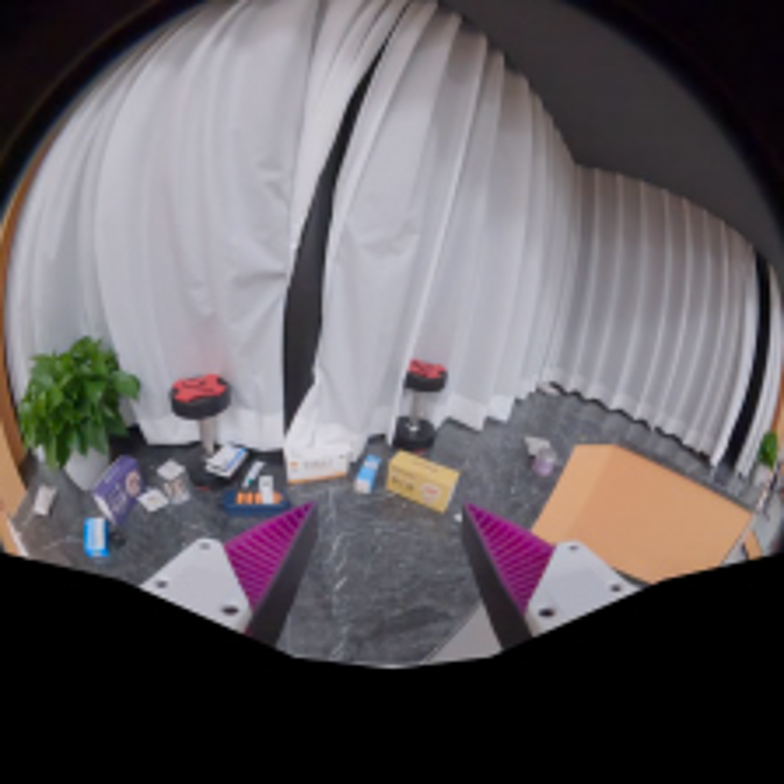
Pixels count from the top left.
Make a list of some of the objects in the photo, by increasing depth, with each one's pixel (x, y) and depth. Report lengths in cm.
- red and black stool: [201, 400]; 59.4 cm
- blue and white box: [225, 463]; 68.4 cm
- yellow cardboard box: [428, 484]; 74.0 cm
- white box: [316, 463]; 78.5 cm
- blue and white box: [369, 470]; 81.5 cm
- white curtain: [449, 246]; 84.0 cm
- red and black stool: [414, 432]; 102.4 cm

